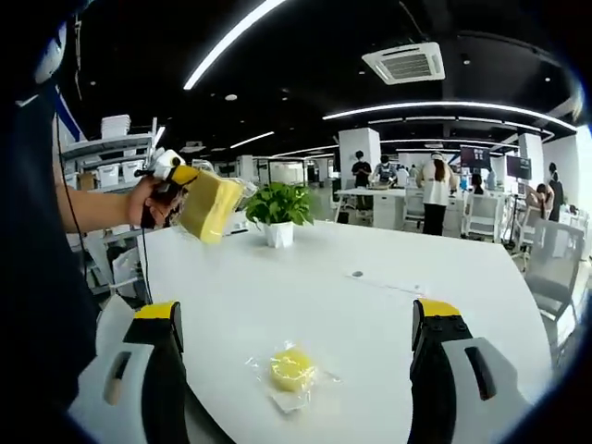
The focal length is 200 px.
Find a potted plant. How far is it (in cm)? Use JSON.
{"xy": [280, 205], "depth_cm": 88.0}
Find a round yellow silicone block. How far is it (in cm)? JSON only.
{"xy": [292, 369], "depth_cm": 25.2}
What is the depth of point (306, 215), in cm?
94.5
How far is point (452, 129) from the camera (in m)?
4.279
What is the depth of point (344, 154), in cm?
596.6
